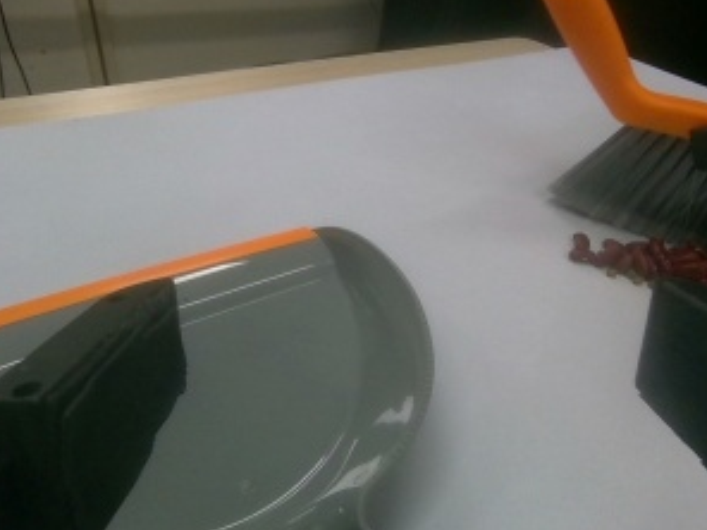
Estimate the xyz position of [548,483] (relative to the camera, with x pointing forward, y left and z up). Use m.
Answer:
(0.180, -0.068, -0.077)

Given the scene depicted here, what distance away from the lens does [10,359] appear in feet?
0.627

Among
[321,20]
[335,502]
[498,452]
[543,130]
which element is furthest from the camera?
[321,20]

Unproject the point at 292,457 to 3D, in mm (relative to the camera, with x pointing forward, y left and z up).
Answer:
(177, 21, -66)

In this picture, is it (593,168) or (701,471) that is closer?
(701,471)

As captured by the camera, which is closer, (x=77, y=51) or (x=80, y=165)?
(x=80, y=165)

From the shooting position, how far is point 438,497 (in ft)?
0.563

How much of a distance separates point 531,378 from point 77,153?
284mm

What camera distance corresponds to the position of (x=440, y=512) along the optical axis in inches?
6.62

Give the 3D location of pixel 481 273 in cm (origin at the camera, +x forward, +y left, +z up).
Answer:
(26.6, -6.6, -0.4)

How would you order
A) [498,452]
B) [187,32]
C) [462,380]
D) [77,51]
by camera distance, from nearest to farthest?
[498,452], [462,380], [77,51], [187,32]

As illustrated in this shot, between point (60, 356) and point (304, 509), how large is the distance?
0.120m

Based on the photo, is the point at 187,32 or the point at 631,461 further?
the point at 187,32

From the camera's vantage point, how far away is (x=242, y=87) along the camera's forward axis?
1.524ft

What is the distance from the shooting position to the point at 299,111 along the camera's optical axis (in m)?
0.392

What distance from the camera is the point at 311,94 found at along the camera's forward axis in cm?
41.7

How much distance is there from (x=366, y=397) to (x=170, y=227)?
0.460 ft

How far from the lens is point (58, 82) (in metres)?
1.279

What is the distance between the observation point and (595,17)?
0.870ft

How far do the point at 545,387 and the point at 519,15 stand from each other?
121.6 cm

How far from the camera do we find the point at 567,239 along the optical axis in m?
0.299

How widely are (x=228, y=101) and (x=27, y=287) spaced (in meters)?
0.216

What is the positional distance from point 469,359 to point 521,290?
5.9 centimetres
